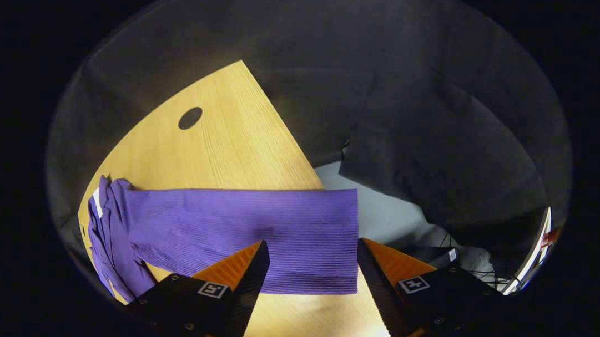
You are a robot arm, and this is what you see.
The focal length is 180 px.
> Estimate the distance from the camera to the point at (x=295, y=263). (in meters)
0.151
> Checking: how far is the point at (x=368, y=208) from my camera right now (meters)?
0.902
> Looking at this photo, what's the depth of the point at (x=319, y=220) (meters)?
0.168
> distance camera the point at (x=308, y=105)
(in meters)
0.538
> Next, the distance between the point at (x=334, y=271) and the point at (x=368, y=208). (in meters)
0.844
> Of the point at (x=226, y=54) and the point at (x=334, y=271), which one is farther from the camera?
point at (x=226, y=54)
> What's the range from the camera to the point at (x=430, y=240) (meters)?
0.712
